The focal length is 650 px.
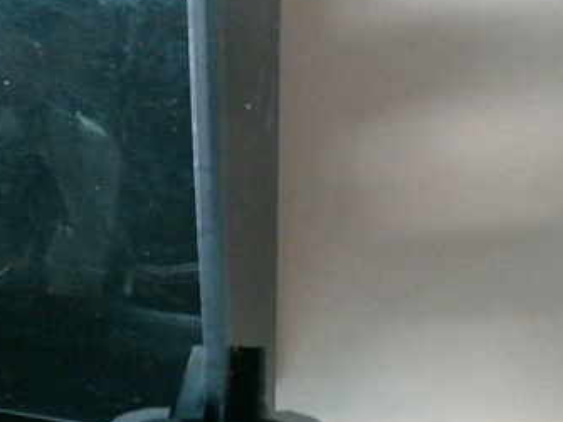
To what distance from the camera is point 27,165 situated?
0.240 meters

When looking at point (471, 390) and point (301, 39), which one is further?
point (471, 390)

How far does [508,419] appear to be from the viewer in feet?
0.850

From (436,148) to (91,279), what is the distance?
14.0cm

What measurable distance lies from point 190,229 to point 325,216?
0.049m

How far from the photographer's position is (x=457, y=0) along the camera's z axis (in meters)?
0.205

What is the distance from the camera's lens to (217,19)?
0.333ft

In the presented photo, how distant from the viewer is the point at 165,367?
0.837 ft

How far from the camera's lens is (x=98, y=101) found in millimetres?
224

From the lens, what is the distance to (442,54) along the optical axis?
0.694 feet

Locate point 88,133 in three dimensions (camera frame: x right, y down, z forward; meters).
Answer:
(-0.069, -0.028, 0.230)

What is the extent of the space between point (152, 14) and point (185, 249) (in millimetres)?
86

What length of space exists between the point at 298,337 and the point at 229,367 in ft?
0.402

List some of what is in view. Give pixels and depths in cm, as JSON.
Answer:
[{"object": "thin upright wall", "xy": [234, 167], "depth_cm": 12.4}]

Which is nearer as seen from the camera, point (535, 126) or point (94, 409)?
point (535, 126)

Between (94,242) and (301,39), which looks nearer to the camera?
(301,39)

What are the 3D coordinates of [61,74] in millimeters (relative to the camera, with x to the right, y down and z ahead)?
(-77, -48, 222)

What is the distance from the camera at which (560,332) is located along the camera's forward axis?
0.242m
